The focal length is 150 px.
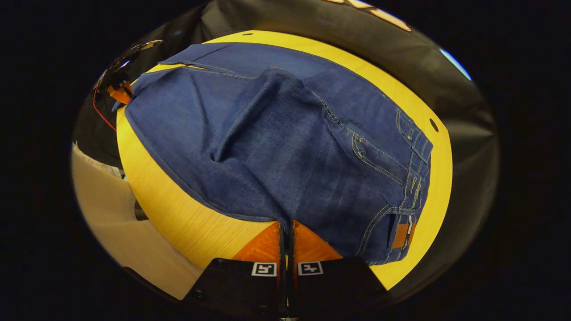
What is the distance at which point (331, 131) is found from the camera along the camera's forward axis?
6.56 inches

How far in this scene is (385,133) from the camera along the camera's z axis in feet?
0.564

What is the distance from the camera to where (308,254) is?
7.7 centimetres

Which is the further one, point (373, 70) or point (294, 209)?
point (373, 70)

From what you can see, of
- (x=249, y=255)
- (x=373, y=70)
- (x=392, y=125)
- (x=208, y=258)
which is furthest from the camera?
(x=373, y=70)

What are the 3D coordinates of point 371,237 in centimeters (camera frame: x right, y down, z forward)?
(10.3, 10.2, 12.8)

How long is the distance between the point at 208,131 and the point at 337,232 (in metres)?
0.207

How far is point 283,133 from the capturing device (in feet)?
0.540

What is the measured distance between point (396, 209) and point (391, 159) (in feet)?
0.251

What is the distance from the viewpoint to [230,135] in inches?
6.08

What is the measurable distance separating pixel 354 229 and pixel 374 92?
0.883ft

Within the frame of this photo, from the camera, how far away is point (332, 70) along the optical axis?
0.210 metres

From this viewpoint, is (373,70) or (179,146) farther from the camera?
(373,70)

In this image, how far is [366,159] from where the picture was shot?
15.5cm

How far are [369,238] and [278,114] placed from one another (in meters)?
0.210

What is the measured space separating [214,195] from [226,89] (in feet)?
0.583

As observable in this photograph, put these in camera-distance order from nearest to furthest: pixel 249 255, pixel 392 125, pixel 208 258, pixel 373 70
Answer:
pixel 249 255, pixel 208 258, pixel 392 125, pixel 373 70

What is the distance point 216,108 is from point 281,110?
0.308ft

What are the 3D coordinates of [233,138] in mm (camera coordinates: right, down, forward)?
(-62, -33, 156)

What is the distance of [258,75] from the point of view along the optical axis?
19.0 cm

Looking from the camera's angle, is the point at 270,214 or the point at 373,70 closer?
the point at 270,214

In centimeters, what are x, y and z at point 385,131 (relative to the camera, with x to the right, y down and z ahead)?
(15.1, -5.7, 17.4)

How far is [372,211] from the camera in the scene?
140mm
